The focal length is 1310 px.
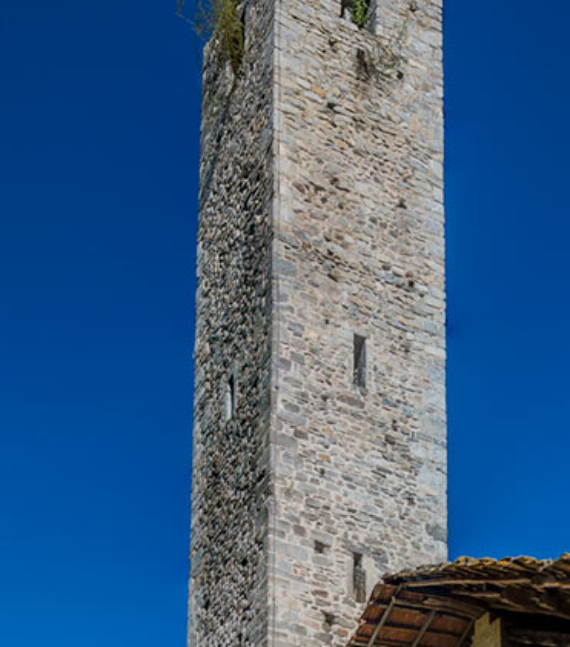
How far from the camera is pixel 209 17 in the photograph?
22.4 metres

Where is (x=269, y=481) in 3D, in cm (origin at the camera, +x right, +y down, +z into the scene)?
(-20, 208, 1723)

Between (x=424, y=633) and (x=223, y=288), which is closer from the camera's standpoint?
(x=424, y=633)

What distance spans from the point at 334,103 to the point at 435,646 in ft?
27.2

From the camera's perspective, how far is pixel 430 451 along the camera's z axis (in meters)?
18.8

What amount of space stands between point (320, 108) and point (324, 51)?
3.54 ft

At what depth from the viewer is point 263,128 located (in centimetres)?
1963

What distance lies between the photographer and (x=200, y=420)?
2029 centimetres

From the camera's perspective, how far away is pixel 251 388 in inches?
726

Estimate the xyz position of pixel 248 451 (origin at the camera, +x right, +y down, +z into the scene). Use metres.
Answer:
(-0.50, 1.77, 18.20)

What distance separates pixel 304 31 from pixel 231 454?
653 centimetres

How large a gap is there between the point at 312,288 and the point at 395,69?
14.7 feet

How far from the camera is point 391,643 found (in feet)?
54.1

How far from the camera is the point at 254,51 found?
67.7ft

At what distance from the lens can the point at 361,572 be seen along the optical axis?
1744cm

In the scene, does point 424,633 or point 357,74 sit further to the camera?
point 357,74

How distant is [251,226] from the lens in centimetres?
1946

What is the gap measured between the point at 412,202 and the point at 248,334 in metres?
3.43

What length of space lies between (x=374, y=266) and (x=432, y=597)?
5.68 meters

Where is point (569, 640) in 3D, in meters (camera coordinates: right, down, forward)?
(3.15, 3.51, 14.10)
